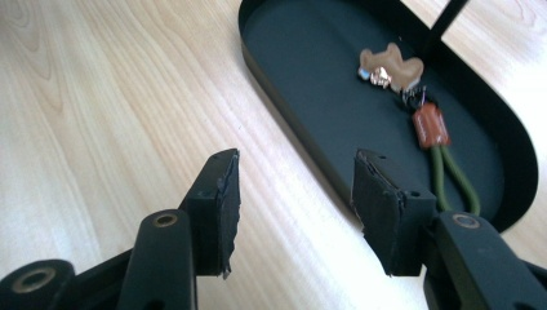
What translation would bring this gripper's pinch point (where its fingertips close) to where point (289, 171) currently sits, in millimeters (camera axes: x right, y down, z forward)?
(5, 7, 120)

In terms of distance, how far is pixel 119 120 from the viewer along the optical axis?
247 millimetres

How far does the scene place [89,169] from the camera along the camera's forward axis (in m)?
0.230

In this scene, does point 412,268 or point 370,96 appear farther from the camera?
point 370,96

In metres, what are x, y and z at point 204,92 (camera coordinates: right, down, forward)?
(-0.063, -0.057, 0.259)

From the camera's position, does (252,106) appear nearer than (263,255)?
No

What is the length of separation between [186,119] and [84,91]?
10.2cm

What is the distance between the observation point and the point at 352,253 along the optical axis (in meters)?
0.210

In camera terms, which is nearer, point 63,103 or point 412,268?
point 412,268

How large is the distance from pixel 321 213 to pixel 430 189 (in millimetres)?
92

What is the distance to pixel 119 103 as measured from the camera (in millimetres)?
253

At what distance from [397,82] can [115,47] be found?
274 mm

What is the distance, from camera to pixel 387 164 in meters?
0.088

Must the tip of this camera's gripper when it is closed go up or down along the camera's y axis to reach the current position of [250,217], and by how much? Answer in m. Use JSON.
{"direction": "down", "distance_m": 0.042}

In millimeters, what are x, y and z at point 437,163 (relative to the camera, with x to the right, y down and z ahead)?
(134, 7, 227)

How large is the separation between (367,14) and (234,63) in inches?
5.98

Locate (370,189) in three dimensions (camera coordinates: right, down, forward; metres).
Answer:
(0.031, 0.011, 0.088)

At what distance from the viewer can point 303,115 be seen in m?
0.251

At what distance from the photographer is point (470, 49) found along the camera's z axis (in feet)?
0.926

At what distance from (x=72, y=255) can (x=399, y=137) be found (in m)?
0.276

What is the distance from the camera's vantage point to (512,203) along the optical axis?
21.3 centimetres

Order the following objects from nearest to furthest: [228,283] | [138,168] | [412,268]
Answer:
[412,268]
[228,283]
[138,168]

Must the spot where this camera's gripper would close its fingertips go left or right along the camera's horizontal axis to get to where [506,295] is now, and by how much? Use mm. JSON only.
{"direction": "right", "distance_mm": 30}

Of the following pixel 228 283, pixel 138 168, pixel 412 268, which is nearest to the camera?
pixel 412 268

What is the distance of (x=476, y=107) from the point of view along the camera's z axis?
243 mm

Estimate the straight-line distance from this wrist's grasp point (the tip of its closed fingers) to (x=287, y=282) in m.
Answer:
0.124

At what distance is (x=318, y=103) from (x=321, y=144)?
4.0cm
